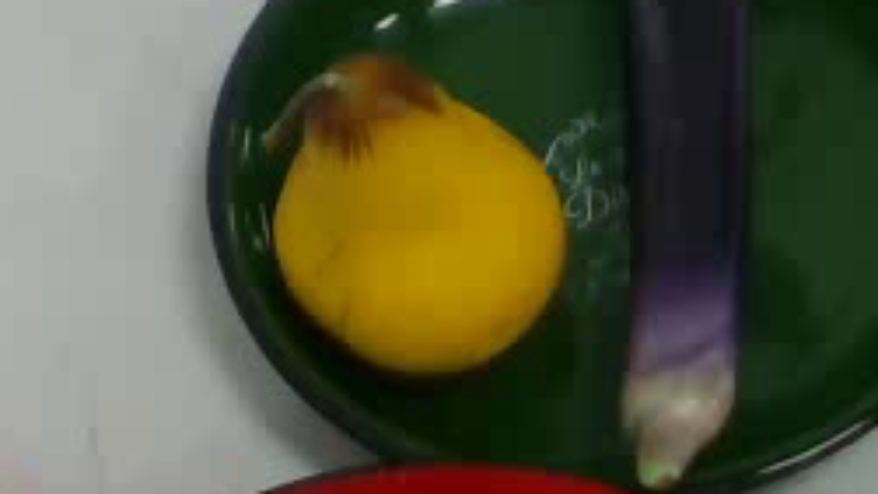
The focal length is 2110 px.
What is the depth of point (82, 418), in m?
0.572
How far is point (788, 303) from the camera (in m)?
0.585
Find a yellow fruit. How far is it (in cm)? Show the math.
Position in the image: (421, 222)
Edge pixels: (301, 144), (533, 319)
Size in pixels = √((533 − 301)² + (319 − 144)²) = 291 px
Physical size ≈ 7.4 cm
Distance from the camera = focal length × physical size / size in pixels = 2110 × 7.4 / 291 = 53.7 cm
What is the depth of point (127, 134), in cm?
61.8
